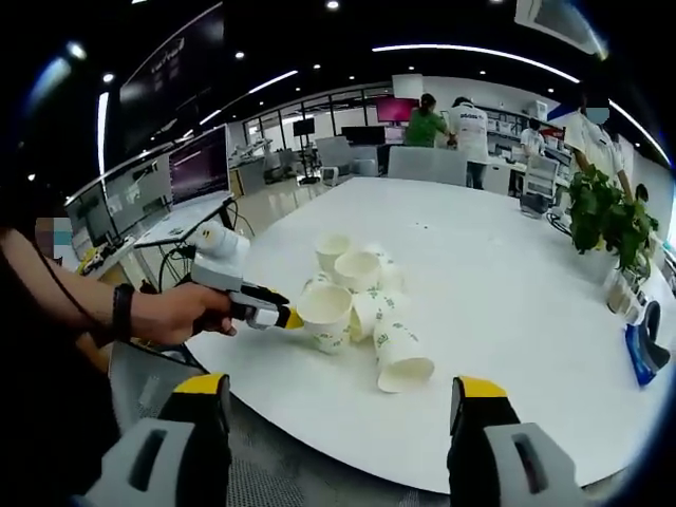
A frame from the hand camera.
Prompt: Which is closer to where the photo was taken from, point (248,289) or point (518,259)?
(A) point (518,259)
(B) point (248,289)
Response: (B)

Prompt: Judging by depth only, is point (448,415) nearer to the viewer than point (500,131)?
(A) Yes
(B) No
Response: (A)

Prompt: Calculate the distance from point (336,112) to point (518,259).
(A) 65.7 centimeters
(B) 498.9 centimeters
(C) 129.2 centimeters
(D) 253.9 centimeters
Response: (B)

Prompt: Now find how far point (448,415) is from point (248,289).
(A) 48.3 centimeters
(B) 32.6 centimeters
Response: (B)

